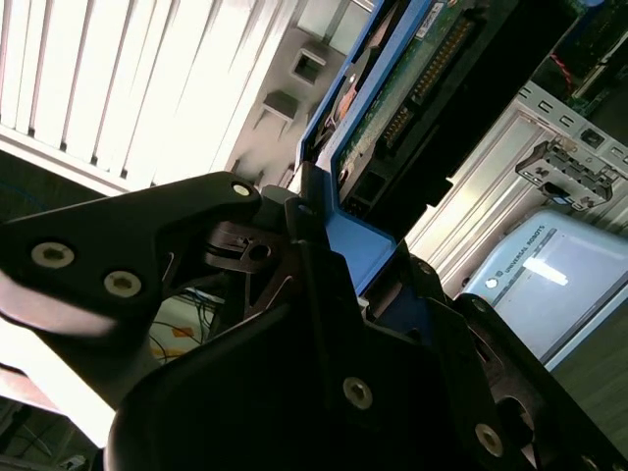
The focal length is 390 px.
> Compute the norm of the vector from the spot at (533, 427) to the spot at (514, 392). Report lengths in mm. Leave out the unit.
9
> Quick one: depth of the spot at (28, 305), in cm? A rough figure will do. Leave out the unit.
6
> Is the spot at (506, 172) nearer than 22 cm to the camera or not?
No
